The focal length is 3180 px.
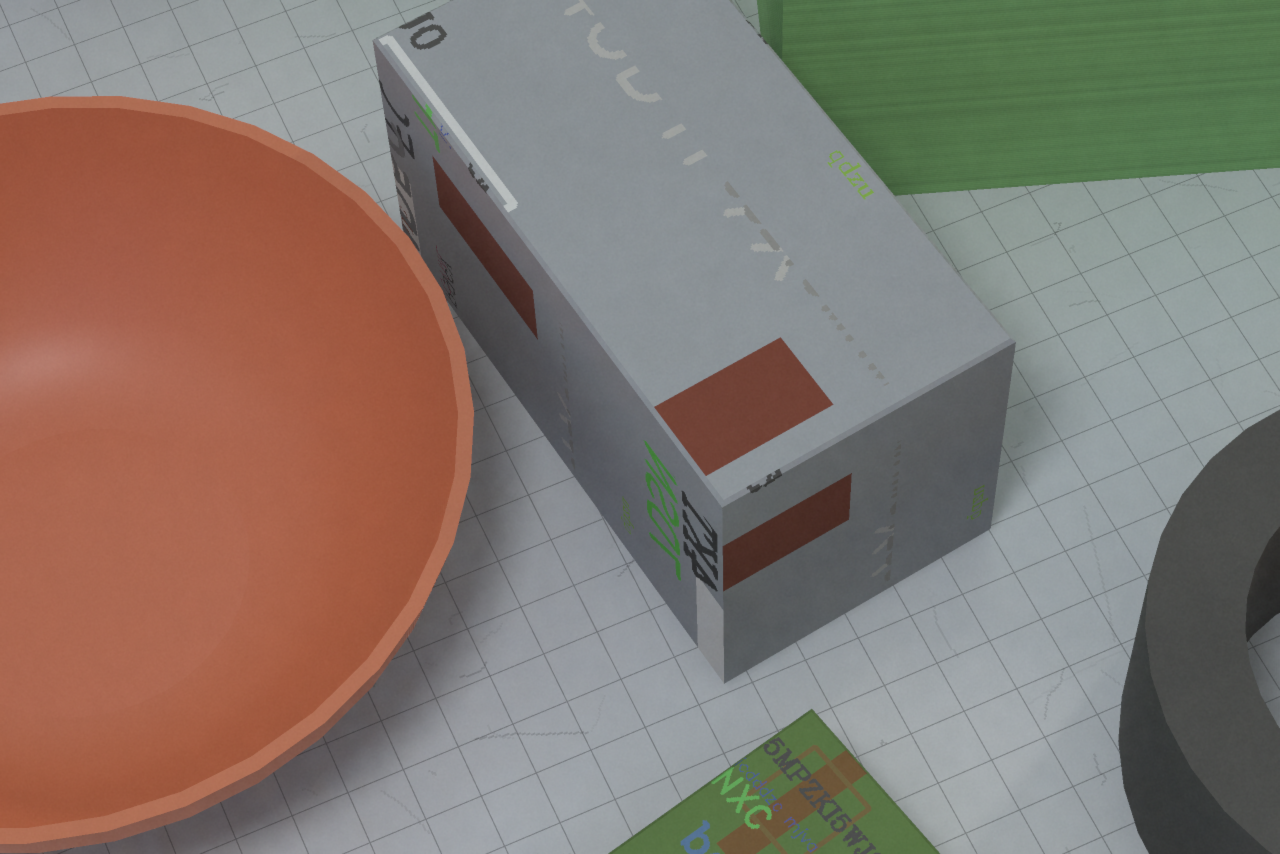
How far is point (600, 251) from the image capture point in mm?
595

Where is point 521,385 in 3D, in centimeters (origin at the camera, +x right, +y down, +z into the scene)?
(-2.4, -0.9, 65.3)

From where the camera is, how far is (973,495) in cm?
62.5

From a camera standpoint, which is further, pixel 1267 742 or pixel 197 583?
pixel 197 583

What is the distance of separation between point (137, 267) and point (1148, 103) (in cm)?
21.3

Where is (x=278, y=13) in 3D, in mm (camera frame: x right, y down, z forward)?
(-82, -93, 718)

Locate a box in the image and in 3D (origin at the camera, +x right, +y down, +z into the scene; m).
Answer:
[699,303], at (0.011, -0.023, 0.588)

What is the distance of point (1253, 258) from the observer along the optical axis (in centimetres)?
67.6

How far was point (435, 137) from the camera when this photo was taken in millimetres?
617

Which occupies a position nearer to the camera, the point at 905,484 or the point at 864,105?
the point at 905,484

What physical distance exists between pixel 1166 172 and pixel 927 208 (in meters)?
0.052

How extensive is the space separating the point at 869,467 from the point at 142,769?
0.151m

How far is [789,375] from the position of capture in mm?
579

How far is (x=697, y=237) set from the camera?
596mm

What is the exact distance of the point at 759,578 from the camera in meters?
0.598

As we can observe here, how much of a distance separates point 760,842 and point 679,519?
0.205ft

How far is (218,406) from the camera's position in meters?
0.657

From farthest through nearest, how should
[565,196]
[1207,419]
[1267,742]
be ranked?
[1207,419], [565,196], [1267,742]
